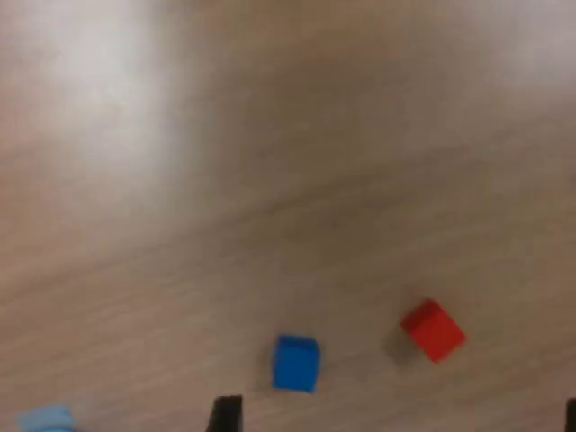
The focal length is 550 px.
Operator: What is the depth value of the spot at <566, 145>?
Robot: Roughly 13.8 inches
Operator: From where this photo was taken, how far away is the spot at <410, 306>?
Robot: Roughly 14.1 inches
Operator: What distance separates the spot at <532, 243> from the spot at <410, 306>?
Robot: Roughly 3.4 inches
Operator: what depth is the spot at <507, 92> at
Robot: Roughly 13.7 inches
Operator: The spot at <231, 294> is how far from the spot at <507, 92>?
Robot: Roughly 8.5 inches
Operator: Tell me the distance from the viewpoint to the spot at <175, 293>.
Robot: Roughly 13.9 inches
Operator: what's the real distance the spot at <158, 246> to the spot at <566, 145>
Robot: Roughly 10.5 inches
